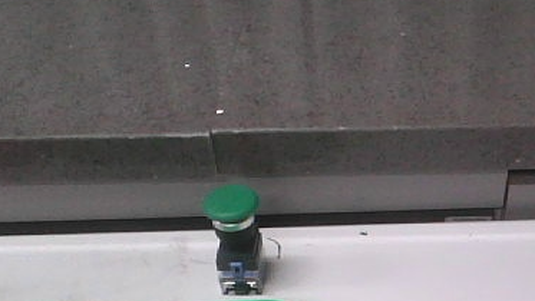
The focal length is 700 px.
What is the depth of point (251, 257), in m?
0.50
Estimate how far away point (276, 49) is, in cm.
62.0
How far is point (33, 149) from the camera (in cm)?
51.8
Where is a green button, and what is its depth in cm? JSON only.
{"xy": [234, 202], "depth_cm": 48.2}
